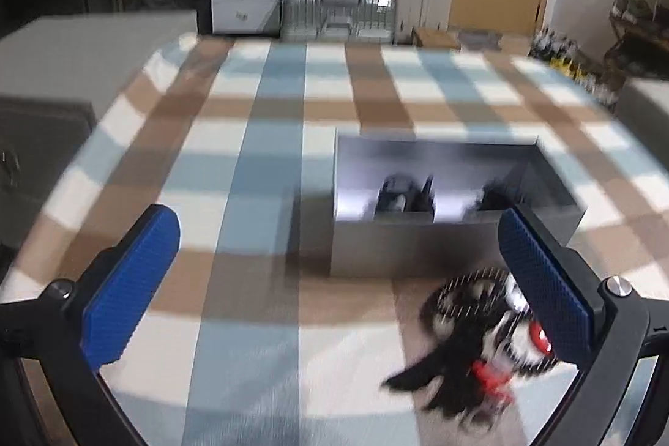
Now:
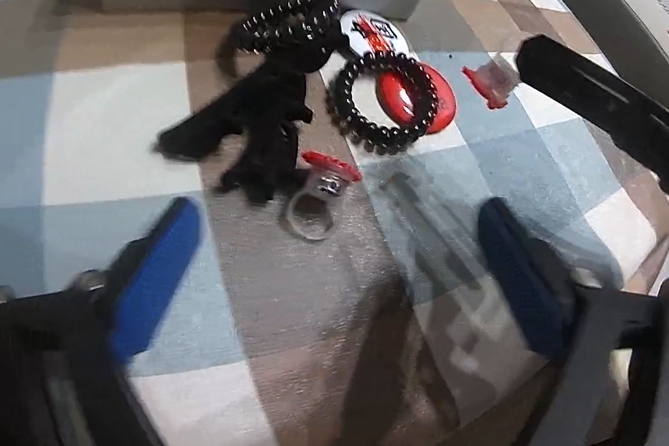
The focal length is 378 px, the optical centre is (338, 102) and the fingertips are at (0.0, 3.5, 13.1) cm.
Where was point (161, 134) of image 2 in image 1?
[386, 379]
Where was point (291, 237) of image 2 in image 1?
[466, 435]
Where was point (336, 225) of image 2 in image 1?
[496, 426]
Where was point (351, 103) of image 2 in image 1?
[512, 347]
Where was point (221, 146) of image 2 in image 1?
[427, 384]
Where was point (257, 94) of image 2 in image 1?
[450, 352]
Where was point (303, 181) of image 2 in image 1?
[479, 402]
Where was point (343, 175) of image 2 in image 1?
[504, 394]
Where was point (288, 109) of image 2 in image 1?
[471, 359]
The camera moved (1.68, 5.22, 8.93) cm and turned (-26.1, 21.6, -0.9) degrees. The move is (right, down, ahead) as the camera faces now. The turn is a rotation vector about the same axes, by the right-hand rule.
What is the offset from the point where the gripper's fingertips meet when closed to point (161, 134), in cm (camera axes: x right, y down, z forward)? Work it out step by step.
In image 1: (386, 379)
Lens distortion: too large to triangulate
Depth: about 12.8 cm
Right of the camera: about -6.5 cm
Down from the camera: about 1.2 cm
Offset = (right, down, depth) - fingertips = (-6.5, 1.2, 12.8) - (0.0, 3.5, 13.1) = (-6.5, -2.3, -0.3) cm
Between the fingers? no
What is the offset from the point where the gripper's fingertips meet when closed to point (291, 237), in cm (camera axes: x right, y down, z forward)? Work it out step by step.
In image 1: (466, 435)
Lens distortion: too large to triangulate
Depth: about 12.9 cm
Right of the camera: about -1.7 cm
Down from the camera: about 4.8 cm
Offset = (right, down, depth) - fingertips = (-1.7, 4.8, 12.9) - (0.0, 3.5, 13.1) = (-1.7, 1.3, -0.2) cm
Between the fingers? maybe
